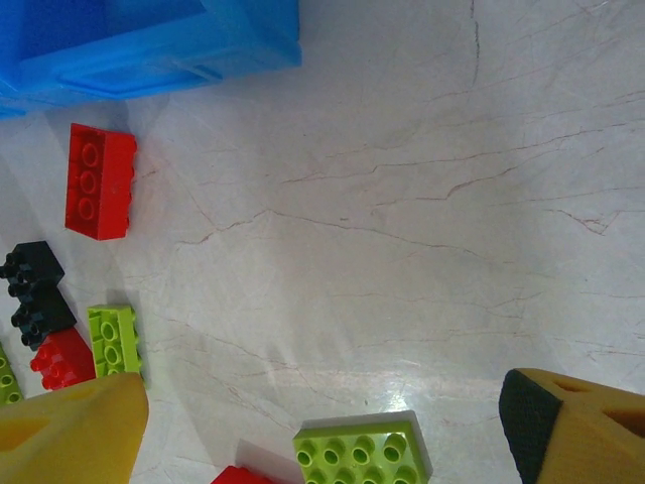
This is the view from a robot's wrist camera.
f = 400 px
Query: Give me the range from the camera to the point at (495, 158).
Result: Depth: 16.0 cm.
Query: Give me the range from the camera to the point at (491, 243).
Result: Depth: 16.5 cm.
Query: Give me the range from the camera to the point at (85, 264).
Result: Depth: 27.7 cm.
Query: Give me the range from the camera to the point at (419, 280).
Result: Depth: 18.0 cm.
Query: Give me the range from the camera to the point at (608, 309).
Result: Depth: 15.1 cm.
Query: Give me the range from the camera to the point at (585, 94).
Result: Depth: 14.5 cm.
